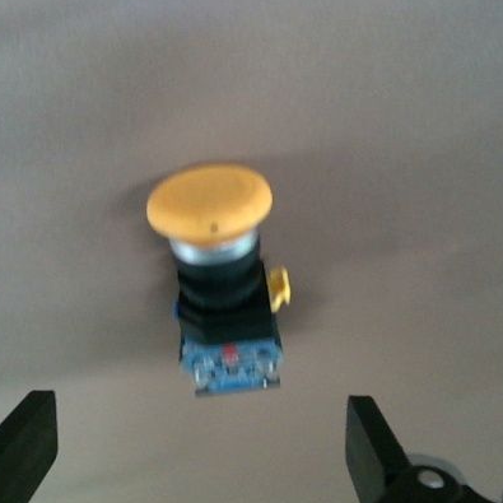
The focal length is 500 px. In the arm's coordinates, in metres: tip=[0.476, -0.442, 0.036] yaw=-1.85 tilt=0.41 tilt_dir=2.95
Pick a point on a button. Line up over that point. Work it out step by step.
Button: pixel (219, 283)
Spot straight below the gripper: (202, 386)
Error right in the image ≈ 0.008 m
Error up in the image ≈ 0.045 m
Image right, in the arm's axes = (cos(yaw), sin(yaw)) = (cos(-1.85), sin(-1.85)) = (-0.276, -0.961)
Image up, in the arm's axes = (-sin(yaw), cos(yaw)) = (0.961, -0.276)
Move = error right × image right + error up × image up = 0.008 × (-0.276, -0.961) + 0.045 × (0.961, -0.276) = (0.041, -0.020) m
New position = tip + move = (0.476, -0.442) + (0.041, -0.020) = (0.517, -0.462) m
Distance to move = √(0.041² + (-0.020)²) = 0.046 m
Lined up before the move (within 0.02 m)? 0.046 ≥ 0.02, so no
